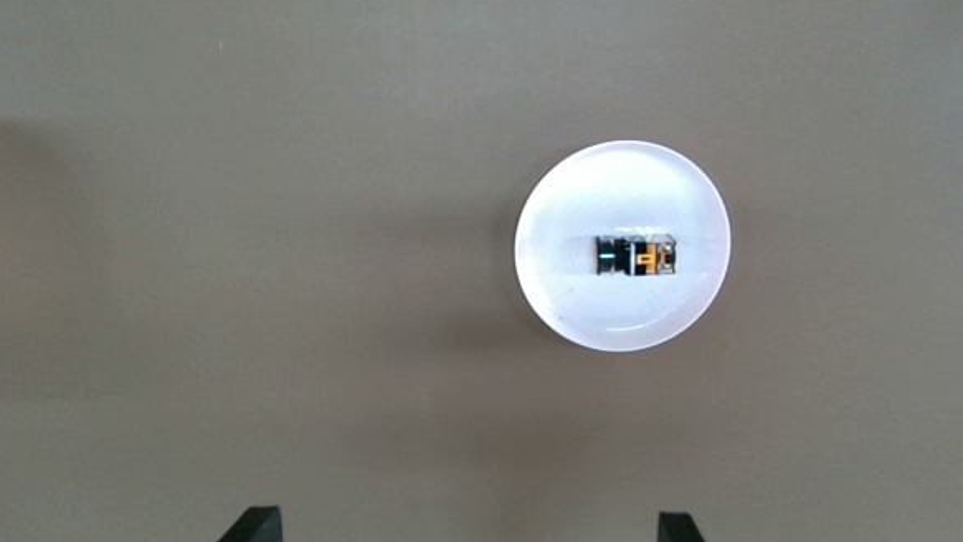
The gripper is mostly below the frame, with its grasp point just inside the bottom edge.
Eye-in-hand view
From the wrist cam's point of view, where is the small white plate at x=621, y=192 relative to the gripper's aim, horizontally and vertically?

Jog 10.4 cm right and 10.2 cm up.

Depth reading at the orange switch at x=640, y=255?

I'd say 53.2 cm.

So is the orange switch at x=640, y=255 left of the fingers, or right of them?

Right!

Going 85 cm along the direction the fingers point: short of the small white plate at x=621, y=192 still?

no

